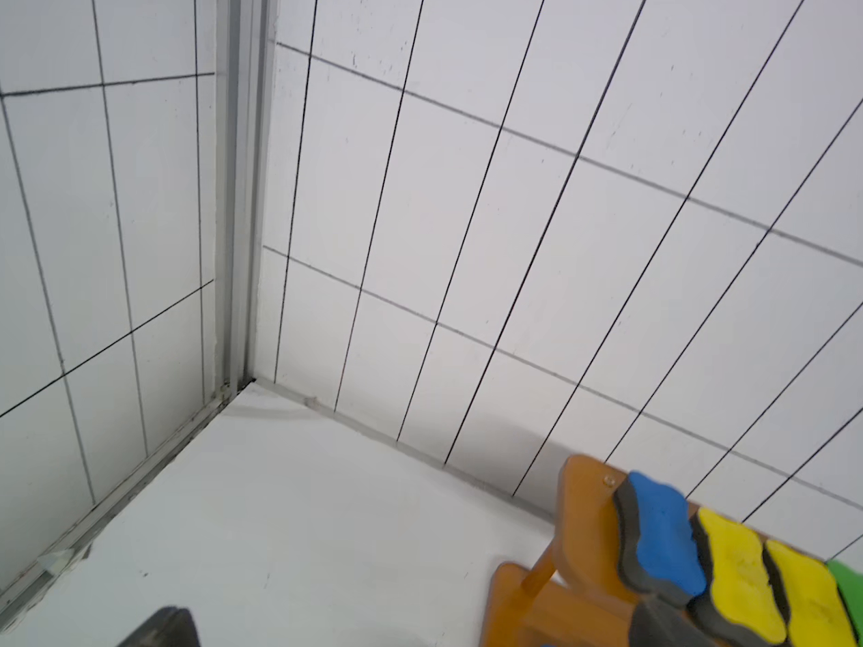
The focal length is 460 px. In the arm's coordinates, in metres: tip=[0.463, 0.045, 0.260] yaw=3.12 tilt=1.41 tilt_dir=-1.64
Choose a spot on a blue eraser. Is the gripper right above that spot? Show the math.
Blue eraser: pixel (660, 568)
Spot straight below the gripper: below the picture
Gap right in the picture ≈ 0.172 m
Gap up in the picture ≈ 0.091 m
Picture right, in the arm's axes = (cos(yaw), sin(yaw)) = (cos(3.12), sin(3.12)) = (-1.000, 0.022)
Picture up, in the arm's axes = (-sin(yaw), cos(yaw)) = (-0.022, -1.000)
Move = gap right * picture right + gap up * picture up = 0.172 * (-1.000, 0.022) + 0.091 * (-0.022, -1.000) = (-0.174, -0.087) m
New position = tip + move = (0.463, 0.045) + (-0.174, -0.087) = (0.289, -0.042) m
Distance to move = sqrt((-0.174)^2 + (-0.087)^2) = 0.195 m
Lined up (within 0.02 m)? 0.195 >= 0.02, so no
